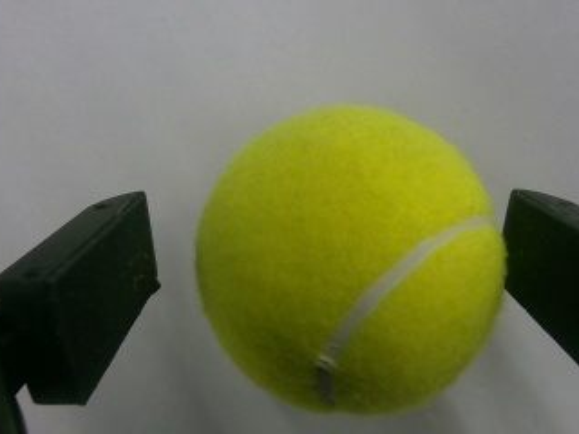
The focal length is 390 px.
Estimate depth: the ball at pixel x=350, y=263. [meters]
0.062 metres.
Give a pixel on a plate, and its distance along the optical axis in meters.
No plate in view, so I can't say.
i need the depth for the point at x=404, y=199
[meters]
0.066 metres.
